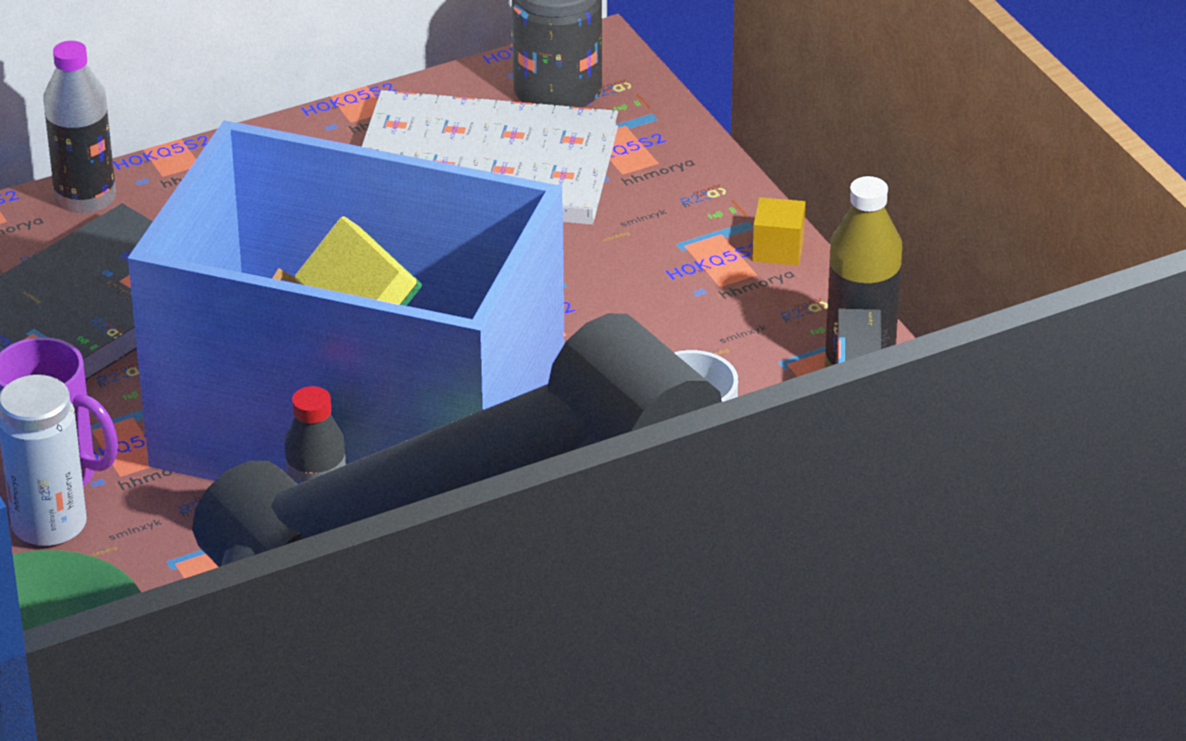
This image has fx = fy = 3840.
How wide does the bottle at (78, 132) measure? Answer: 0.2 ft
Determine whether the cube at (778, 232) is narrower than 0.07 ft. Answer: no
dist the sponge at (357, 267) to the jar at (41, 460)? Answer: 1.0 ft
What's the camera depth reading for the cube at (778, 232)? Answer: 11.2 ft
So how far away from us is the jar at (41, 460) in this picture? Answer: 10.1 ft
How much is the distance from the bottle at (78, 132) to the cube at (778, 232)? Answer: 2.1 ft
